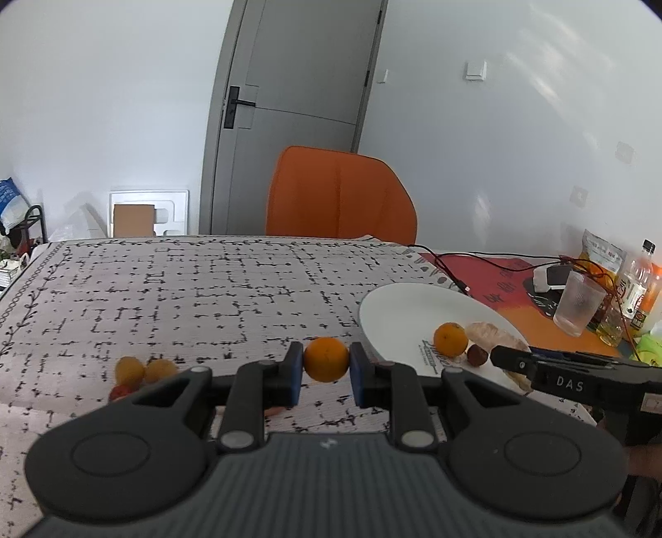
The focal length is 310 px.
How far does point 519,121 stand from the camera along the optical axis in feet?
2.56

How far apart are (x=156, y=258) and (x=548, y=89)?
1.13 m

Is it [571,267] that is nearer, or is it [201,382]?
[201,382]

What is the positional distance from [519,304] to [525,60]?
0.88m

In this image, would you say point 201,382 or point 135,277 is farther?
point 135,277

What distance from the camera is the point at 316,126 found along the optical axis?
5.280 ft

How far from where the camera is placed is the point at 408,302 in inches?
14.44

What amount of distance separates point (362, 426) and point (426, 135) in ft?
4.30

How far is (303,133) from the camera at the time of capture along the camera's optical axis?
1605 mm

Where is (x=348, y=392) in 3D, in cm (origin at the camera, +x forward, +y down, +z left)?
(25.0, 9.9, -1.7)

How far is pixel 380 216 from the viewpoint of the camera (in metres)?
0.90

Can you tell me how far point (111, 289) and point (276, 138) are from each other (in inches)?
58.34

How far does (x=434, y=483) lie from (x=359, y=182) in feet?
2.93

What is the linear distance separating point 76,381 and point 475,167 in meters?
1.21

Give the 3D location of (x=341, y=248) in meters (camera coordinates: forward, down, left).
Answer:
(0.554, -0.050, -0.024)

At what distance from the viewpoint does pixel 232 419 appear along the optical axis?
0.218 ft

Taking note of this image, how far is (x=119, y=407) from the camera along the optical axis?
0.198 ft

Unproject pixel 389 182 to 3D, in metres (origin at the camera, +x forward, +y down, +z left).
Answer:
(0.901, -0.288, -0.187)

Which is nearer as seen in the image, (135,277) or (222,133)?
(135,277)

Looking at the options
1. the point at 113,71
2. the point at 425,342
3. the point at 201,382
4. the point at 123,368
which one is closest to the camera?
the point at 201,382

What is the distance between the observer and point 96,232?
120.2cm

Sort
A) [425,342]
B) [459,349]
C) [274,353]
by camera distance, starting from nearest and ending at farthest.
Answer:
[274,353] < [459,349] < [425,342]

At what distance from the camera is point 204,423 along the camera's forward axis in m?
0.07
